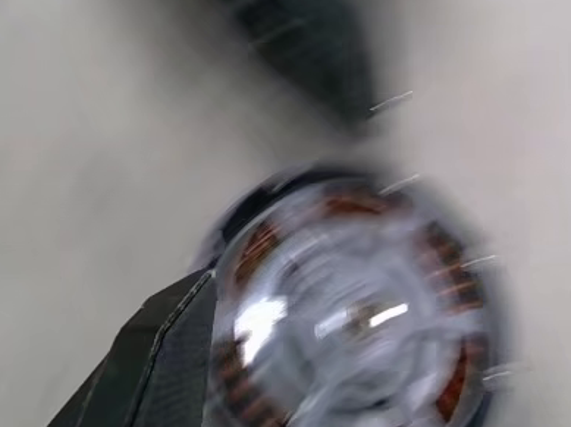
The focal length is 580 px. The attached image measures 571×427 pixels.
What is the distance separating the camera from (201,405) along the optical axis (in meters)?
0.094

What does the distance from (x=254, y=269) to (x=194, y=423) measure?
7.2 centimetres

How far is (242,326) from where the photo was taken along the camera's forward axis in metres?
0.153

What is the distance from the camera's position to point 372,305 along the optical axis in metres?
0.162

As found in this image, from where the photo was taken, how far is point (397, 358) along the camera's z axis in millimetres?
156

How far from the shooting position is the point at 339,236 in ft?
0.550

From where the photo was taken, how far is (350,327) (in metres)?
0.158

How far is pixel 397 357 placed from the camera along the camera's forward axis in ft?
0.514

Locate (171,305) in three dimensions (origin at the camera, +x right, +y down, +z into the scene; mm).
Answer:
(-17, 14, 90)

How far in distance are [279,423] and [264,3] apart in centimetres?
10.7

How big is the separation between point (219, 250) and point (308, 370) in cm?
4.1

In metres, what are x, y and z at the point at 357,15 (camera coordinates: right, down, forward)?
(0.019, -0.052, 0.150)

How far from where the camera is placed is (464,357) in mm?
158

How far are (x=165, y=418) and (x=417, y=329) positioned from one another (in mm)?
99

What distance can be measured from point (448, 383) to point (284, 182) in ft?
0.242

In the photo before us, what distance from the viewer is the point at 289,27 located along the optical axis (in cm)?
15.2

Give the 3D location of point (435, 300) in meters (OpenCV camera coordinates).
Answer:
(0.043, 0.025, 0.164)
